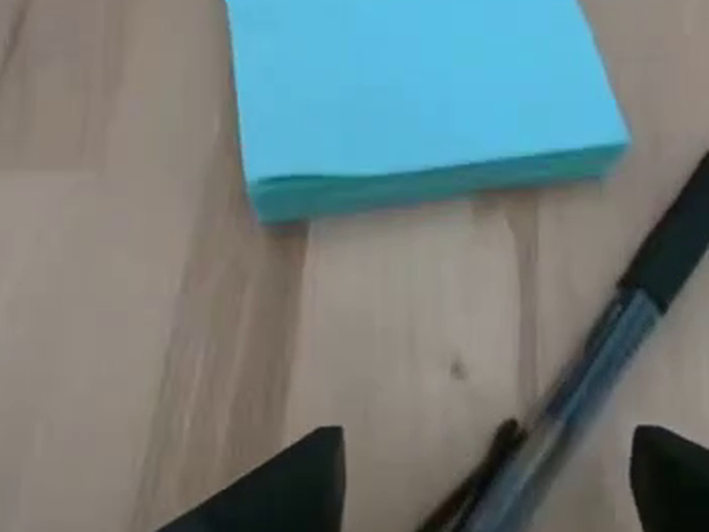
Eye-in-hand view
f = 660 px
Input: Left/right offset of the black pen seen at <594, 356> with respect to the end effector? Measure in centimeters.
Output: Approximately 2.2 cm to the right.
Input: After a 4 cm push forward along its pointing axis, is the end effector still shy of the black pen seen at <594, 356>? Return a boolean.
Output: False
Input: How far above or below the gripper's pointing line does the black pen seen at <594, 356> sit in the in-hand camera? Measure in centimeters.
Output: Just 0.8 cm up.
